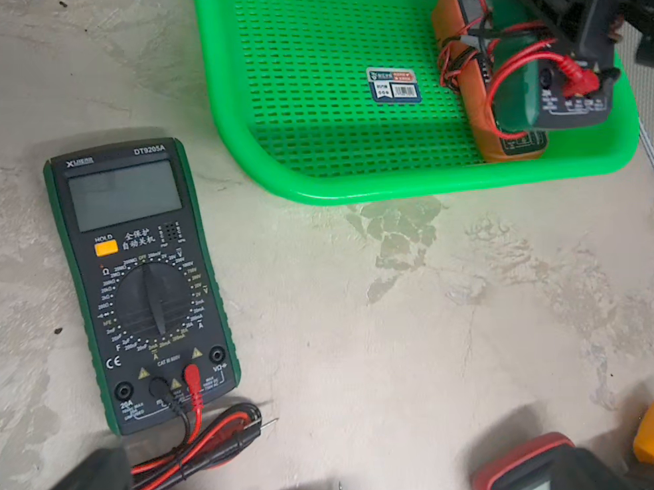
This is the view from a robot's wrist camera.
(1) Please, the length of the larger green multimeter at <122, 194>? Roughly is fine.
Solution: 162 mm
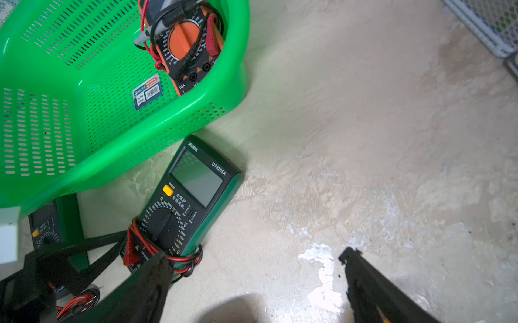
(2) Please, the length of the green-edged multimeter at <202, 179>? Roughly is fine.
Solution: 125 mm
